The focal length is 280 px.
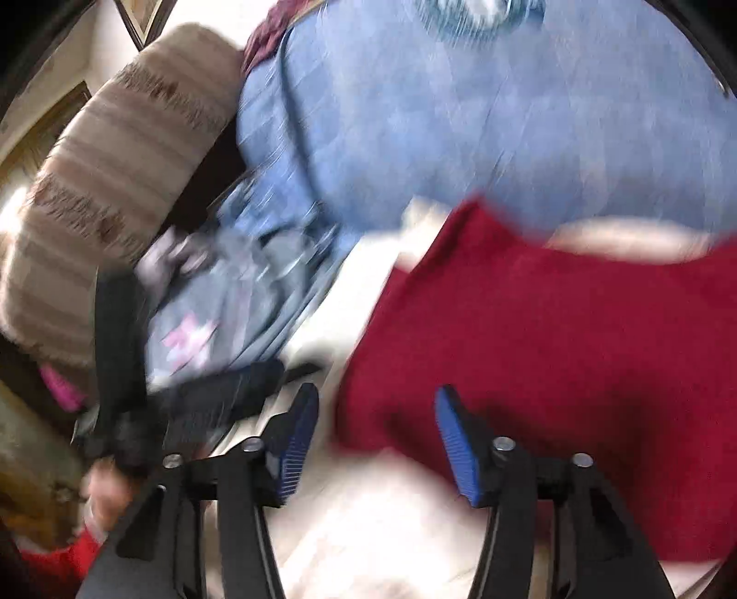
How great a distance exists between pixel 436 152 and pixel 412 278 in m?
0.17

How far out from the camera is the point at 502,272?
209mm

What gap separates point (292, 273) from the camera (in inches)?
16.86

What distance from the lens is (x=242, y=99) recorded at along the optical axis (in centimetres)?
40.9

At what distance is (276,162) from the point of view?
445 mm

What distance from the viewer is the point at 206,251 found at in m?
0.40

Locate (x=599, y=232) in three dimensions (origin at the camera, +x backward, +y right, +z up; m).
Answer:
(-0.215, 0.232, 0.085)

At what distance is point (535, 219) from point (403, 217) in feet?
0.56

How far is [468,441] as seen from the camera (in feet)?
0.27

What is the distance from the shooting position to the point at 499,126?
230 mm

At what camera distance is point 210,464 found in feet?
0.24

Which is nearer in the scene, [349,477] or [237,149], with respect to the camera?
[349,477]

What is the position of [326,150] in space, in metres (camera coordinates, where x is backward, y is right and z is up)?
(-0.384, -0.073, 0.257)

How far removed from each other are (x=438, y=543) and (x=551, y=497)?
0.336 ft

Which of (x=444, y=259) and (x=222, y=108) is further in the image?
(x=222, y=108)

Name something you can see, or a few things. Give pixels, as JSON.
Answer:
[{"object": "beige striped cushion", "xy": [115, 184]}, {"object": "red garment", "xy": [576, 369]}]

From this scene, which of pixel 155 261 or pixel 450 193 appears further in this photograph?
pixel 155 261

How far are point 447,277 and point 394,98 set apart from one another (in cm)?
24.9
